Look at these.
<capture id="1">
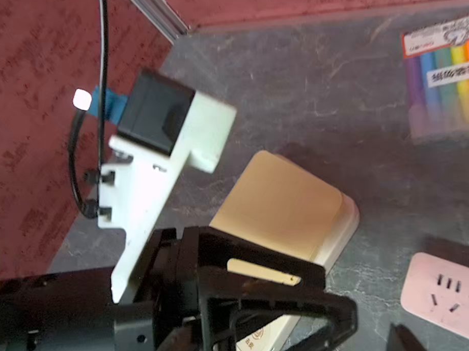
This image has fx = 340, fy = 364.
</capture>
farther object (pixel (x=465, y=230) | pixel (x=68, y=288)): Pixel (x=465, y=230).
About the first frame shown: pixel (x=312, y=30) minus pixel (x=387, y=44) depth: 8.9 cm.
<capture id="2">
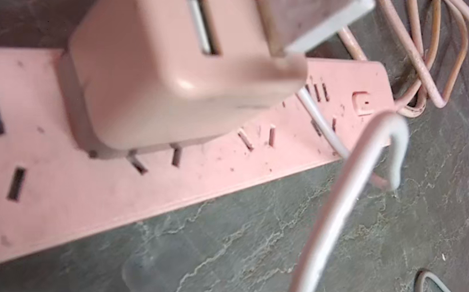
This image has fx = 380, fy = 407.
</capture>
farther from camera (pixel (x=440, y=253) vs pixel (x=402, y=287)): Pixel (x=440, y=253).
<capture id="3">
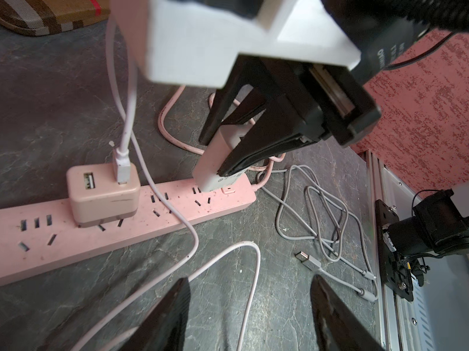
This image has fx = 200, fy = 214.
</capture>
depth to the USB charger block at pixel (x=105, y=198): 13.9 cm.
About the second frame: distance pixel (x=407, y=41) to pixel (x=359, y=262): 15.8 cm.
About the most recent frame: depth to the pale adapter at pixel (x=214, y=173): 16.4 cm.
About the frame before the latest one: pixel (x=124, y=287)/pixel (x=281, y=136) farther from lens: Pixel (x=281, y=136).
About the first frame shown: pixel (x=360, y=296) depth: 29.8 cm.
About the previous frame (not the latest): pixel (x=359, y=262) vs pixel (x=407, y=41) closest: Pixel (x=359, y=262).
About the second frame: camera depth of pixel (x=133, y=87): 7.6 cm.
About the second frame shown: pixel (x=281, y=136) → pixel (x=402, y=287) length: 15.5 cm.
